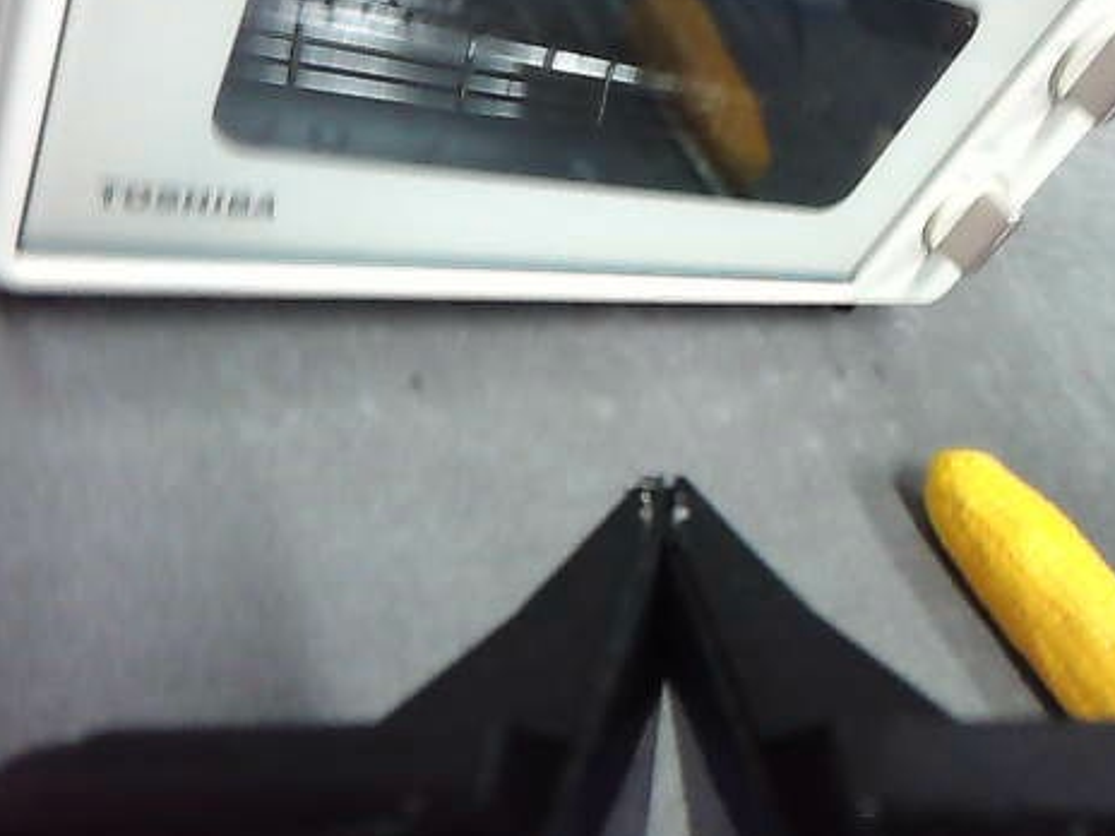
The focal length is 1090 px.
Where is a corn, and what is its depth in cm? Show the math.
Location: (1065, 594)
Endpoints: (1014, 656), (1111, 569)
Apparent size = √((1111 - 1014)² + (656 - 569)²) = 130 px
Real size ≈ 4.5 cm
Distance from the camera = focal length · real size / apparent size = 1090 · 4.5 / 130 = 37.7 cm
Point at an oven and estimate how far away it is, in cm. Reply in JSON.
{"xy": [167, 150], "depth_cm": 25.2}
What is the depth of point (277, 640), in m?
0.26
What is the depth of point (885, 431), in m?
0.44
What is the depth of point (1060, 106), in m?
0.40
